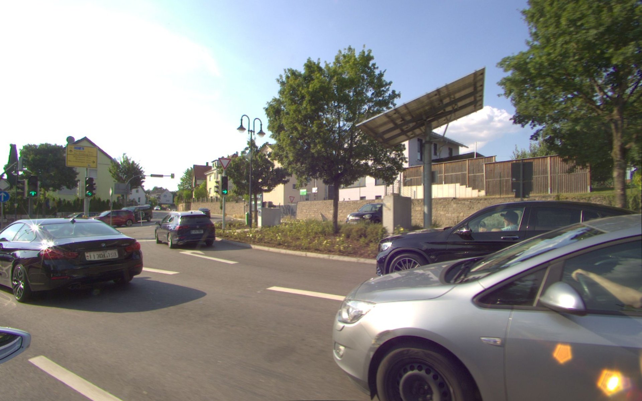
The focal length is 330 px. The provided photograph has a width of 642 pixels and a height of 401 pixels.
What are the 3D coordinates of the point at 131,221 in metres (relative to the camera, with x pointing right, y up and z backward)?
(-19.58, -1.43, -33.90)

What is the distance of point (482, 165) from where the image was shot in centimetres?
2609

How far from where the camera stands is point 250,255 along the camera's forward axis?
11.0 m

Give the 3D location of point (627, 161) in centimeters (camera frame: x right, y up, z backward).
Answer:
(748, 106, -803)

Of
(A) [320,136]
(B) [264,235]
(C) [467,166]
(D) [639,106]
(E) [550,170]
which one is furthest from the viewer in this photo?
(C) [467,166]

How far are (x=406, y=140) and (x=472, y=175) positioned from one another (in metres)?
15.6

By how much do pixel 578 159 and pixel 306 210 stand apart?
97.7ft

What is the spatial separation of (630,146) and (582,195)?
14.4m

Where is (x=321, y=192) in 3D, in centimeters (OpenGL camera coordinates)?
(-3, 222, -5475)

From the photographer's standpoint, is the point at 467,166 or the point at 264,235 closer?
the point at 264,235

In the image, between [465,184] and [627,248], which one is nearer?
[627,248]

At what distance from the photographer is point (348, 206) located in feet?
108

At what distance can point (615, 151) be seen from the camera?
26.9 feet

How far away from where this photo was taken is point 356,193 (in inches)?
1518

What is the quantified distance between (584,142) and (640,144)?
2.80m

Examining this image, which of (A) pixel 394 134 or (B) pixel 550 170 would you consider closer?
(A) pixel 394 134

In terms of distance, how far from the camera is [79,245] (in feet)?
17.9

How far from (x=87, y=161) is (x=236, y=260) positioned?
51.0ft

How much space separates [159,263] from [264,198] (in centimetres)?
4457

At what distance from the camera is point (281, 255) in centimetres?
1089

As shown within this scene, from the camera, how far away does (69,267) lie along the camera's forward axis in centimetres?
526

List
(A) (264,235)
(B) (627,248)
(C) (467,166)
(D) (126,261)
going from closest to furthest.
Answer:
1. (B) (627,248)
2. (D) (126,261)
3. (A) (264,235)
4. (C) (467,166)

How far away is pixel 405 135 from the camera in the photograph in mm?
12410
